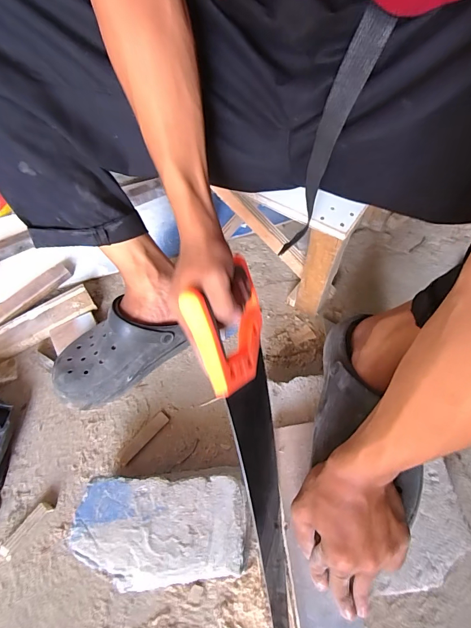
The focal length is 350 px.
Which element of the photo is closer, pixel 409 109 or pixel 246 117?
pixel 409 109

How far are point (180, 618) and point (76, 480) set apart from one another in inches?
8.79

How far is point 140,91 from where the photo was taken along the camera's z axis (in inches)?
12.47

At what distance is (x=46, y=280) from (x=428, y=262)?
0.711 meters

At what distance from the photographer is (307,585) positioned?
1.136 feet

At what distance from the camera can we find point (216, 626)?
40.1 centimetres

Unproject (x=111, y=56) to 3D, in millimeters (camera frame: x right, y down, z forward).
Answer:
(-111, -230, 317)

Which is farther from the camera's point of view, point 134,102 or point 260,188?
point 260,188

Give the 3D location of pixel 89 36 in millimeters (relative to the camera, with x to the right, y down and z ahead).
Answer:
(-153, -289, 370)

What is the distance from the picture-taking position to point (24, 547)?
1.465ft

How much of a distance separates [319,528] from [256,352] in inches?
7.02

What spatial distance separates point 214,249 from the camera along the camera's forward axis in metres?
0.334

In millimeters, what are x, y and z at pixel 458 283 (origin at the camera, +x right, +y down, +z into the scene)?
(119, -16, 188)

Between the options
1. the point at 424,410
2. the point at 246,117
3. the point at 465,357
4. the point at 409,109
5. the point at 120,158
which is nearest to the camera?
the point at 465,357

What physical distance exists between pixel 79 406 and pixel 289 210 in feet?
1.327

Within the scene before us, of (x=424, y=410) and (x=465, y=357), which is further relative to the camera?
(x=424, y=410)

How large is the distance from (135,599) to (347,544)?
0.298m

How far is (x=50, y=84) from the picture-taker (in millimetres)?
380

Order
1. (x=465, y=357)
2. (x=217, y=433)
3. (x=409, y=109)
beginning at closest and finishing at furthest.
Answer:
(x=465, y=357) < (x=409, y=109) < (x=217, y=433)

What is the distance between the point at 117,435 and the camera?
0.520 meters

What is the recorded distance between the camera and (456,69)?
0.743 ft

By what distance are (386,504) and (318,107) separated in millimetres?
374

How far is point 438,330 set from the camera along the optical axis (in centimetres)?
19.6
